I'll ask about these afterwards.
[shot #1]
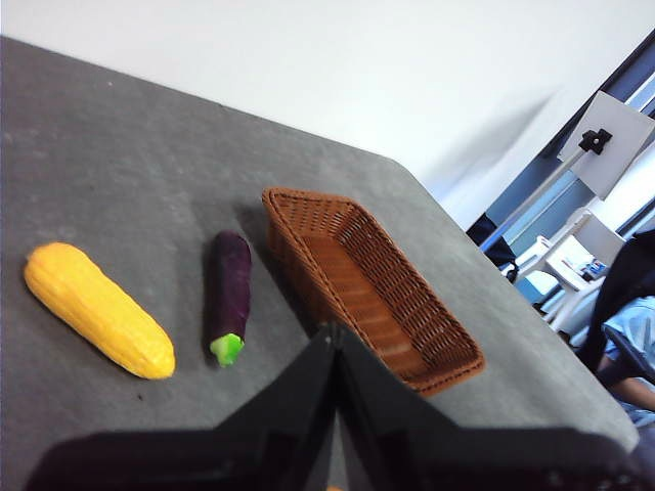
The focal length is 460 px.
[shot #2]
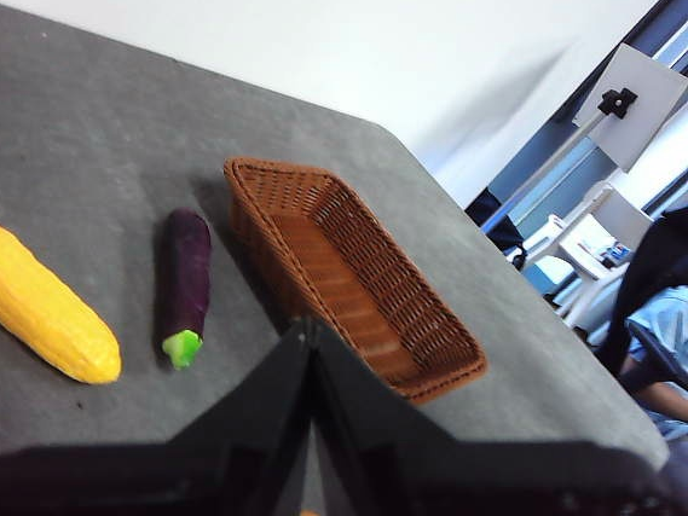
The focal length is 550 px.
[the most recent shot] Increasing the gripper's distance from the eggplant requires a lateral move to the right.
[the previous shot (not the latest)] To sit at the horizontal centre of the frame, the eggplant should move right.
